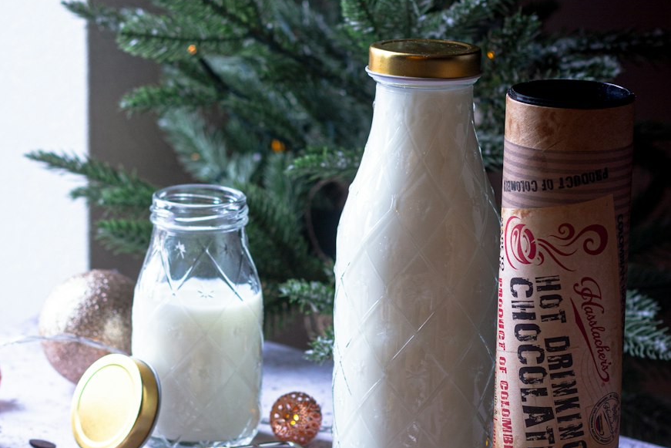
What's the grasp width for the small glass jar at <201, 318>?
a: 10.0 cm
b: 14.5 cm
c: 6.9 cm
d: 4.8 cm
c
What distance is there between the glass milk bottle at <416, 287> and the hot chocolate tube at <562, 312>?
a: 8.2 cm
b: 15.6 cm
a
What's the camera's distance to the hot chocolate tube at <562, 312>?
a: 244.6 cm
b: 143.0 cm
c: 83.7 cm
d: 48.9 cm
c
